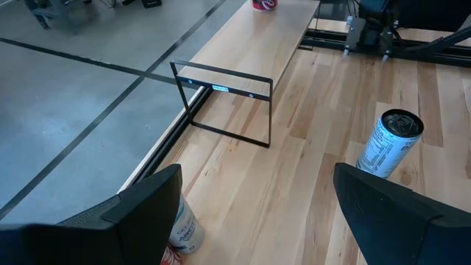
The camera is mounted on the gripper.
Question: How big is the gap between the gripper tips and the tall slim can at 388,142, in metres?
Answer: The gap is 0.31 metres.

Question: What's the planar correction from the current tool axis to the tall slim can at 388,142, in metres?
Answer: It's 0.21 metres to the right and 0.07 metres down.

